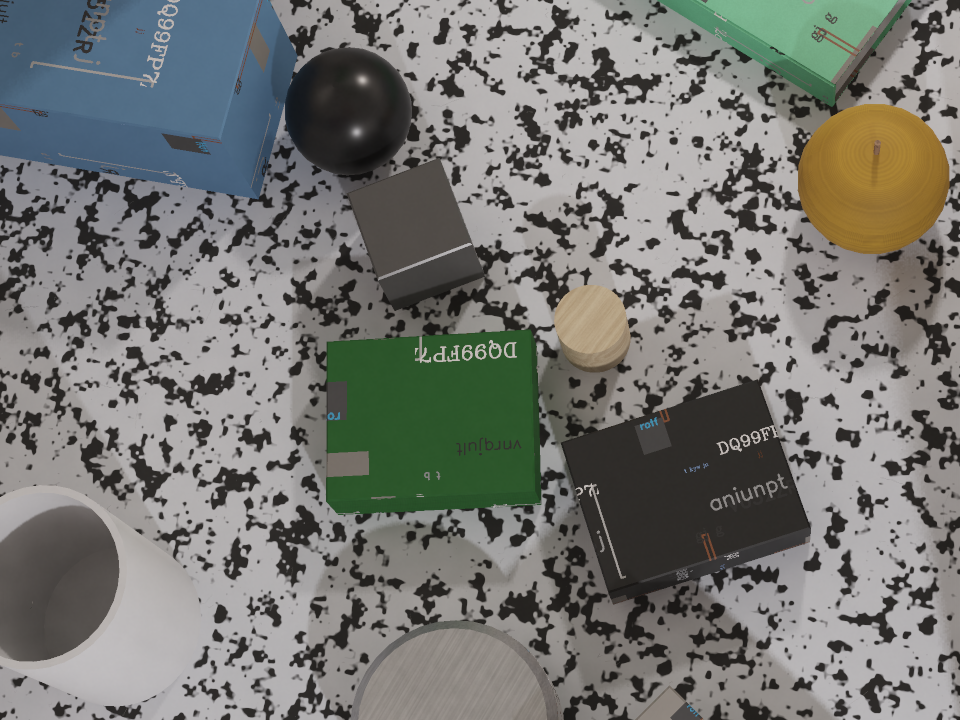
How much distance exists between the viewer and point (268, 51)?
35.83 inches

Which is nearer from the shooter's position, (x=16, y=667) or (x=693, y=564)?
(x=16, y=667)

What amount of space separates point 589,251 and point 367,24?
15.6cm

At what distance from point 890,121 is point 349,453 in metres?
0.27

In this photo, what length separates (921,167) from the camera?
0.84 metres

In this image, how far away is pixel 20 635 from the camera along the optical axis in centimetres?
85.1

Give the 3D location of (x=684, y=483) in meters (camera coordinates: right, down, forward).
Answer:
(0.084, 0.051, 0.841)

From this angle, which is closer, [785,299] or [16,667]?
[16,667]

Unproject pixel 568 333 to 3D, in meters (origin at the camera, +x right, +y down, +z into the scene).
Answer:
(0.038, -0.011, 0.866)

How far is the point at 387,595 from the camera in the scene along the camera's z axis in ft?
2.86

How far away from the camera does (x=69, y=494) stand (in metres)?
0.79

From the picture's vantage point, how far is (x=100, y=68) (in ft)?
2.90

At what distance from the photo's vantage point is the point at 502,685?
819 mm

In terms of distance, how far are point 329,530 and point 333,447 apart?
41 millimetres

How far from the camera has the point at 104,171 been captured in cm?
94.6

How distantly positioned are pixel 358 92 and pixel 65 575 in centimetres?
24.6

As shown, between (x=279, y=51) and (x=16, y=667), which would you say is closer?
(x=16, y=667)

